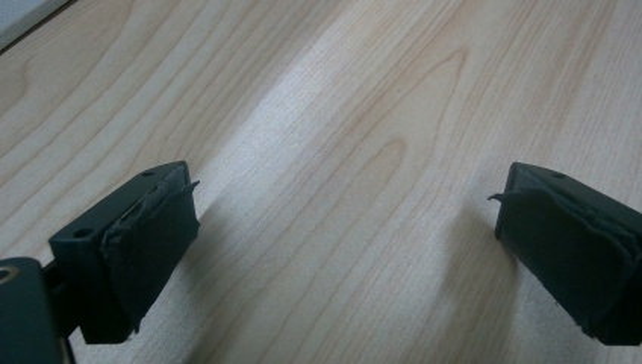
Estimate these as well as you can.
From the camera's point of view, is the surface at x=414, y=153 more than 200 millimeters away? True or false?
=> False.
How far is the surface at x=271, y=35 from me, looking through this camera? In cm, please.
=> ~12.8 centimeters.
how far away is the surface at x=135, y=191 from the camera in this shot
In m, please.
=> ~0.071 meters.
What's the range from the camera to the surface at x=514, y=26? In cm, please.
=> ~13.2 centimeters.
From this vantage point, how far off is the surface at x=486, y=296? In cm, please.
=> ~9.3 centimeters.
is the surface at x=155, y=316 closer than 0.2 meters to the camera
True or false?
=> True.
